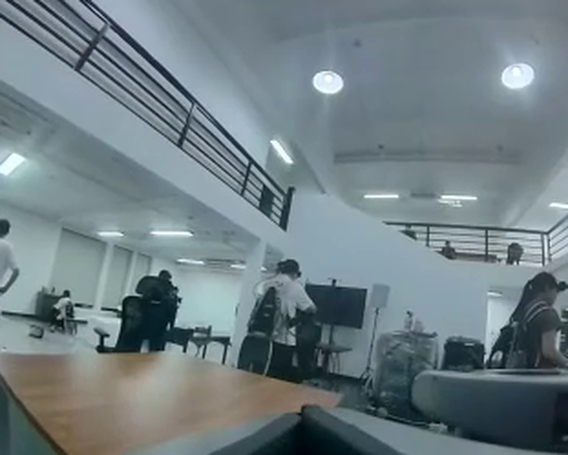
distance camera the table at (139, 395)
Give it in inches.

The table at (139, 395) sits about 26.9 in away.

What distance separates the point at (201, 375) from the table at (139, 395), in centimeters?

Straight line: 39.6 cm.

